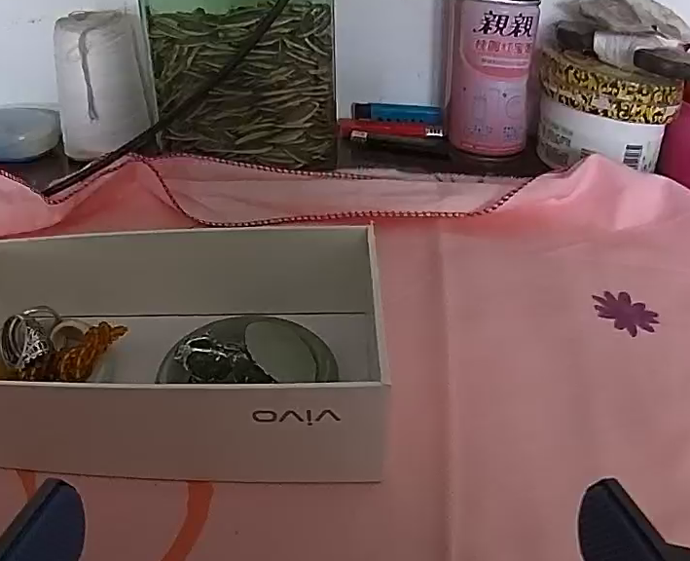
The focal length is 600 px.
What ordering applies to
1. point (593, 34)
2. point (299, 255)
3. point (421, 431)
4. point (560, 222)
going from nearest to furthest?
1. point (421, 431)
2. point (299, 255)
3. point (560, 222)
4. point (593, 34)

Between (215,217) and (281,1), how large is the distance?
0.423 feet

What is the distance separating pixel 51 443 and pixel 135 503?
0.119ft

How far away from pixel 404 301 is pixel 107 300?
138 mm

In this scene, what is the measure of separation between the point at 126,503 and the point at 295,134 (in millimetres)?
236

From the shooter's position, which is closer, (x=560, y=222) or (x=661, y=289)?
(x=661, y=289)

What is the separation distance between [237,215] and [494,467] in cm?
21.0

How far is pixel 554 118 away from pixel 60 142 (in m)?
0.405

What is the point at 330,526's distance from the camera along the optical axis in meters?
0.181

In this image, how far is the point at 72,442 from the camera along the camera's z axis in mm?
184

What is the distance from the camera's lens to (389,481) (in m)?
0.195

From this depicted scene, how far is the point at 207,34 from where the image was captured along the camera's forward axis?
31.4 cm

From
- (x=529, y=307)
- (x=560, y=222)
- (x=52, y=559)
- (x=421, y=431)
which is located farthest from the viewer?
(x=560, y=222)

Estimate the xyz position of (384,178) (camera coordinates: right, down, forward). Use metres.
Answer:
(0.024, -0.062, 0.362)

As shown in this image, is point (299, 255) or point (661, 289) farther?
point (661, 289)

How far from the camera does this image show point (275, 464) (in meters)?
0.189

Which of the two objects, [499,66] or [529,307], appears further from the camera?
[499,66]

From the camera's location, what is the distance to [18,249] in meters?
0.245

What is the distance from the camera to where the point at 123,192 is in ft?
1.135

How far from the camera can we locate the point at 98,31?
39.1cm

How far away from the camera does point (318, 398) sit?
6.83 inches

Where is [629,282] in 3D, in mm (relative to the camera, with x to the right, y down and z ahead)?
(150, 0, 291)

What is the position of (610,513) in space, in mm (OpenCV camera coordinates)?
(45, 39, 88)
